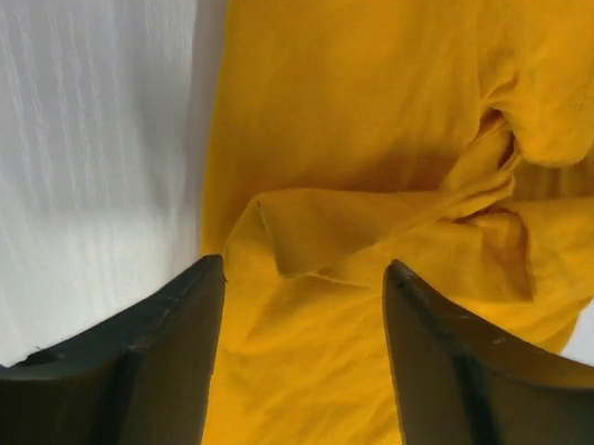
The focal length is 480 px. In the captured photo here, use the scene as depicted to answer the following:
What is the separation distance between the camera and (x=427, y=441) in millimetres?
98

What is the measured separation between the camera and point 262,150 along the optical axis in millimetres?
157

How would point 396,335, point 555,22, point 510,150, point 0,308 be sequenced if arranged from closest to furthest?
point 396,335, point 0,308, point 555,22, point 510,150

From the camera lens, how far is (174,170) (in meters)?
0.155

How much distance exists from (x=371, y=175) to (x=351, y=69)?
0.041 meters

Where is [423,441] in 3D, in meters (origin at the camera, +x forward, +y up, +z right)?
(0.100, -0.045, 0.026)

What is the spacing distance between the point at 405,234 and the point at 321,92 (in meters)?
0.066

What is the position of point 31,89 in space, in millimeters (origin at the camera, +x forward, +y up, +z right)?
(126, 35, -70)

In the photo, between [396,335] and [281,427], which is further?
[281,427]

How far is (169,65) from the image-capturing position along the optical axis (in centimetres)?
13.7

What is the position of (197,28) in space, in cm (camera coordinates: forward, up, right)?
(13.5, 5.5, -2.8)

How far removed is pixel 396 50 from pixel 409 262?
83 mm

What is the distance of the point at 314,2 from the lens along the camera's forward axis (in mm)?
139

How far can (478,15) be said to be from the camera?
16.0 cm

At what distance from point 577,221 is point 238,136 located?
0.156 metres

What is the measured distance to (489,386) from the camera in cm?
6.5

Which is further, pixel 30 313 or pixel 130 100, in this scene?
pixel 30 313

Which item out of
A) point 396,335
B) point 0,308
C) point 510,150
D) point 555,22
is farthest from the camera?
point 510,150

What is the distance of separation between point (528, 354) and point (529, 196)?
16.4cm

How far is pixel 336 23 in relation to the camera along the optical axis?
0.145 meters

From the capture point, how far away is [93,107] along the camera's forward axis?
13.5 centimetres

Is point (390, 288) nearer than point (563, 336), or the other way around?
point (390, 288)

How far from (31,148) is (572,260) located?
0.704 feet
